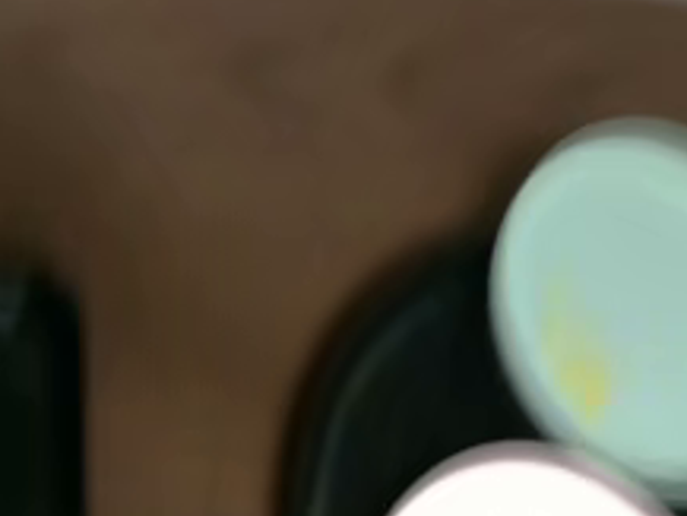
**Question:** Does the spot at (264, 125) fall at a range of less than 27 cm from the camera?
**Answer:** No.

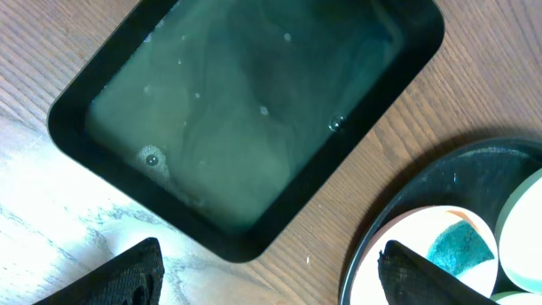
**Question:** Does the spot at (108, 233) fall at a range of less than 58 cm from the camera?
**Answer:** Yes.

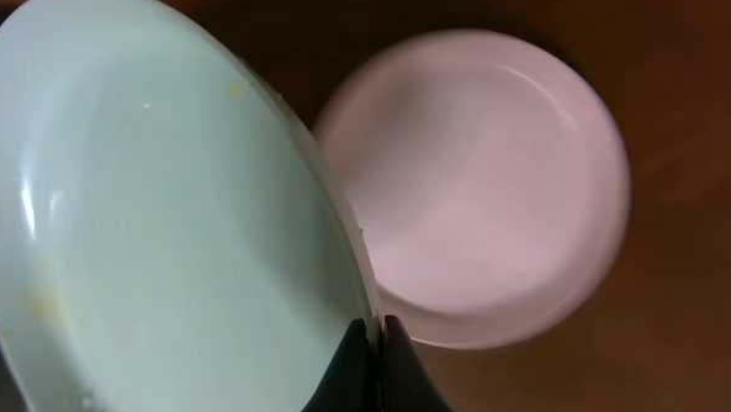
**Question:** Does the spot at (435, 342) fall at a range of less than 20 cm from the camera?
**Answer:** No.

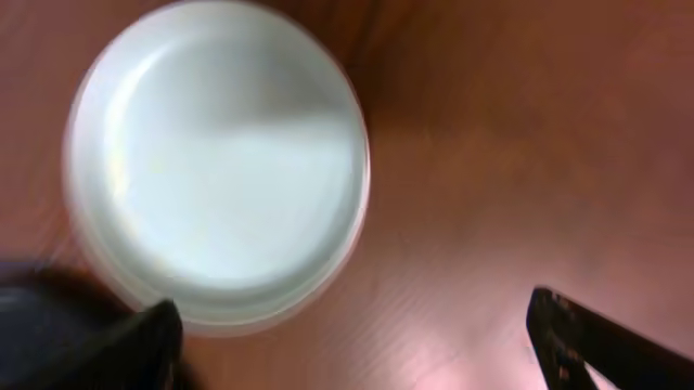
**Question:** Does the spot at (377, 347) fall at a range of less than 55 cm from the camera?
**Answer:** Yes.

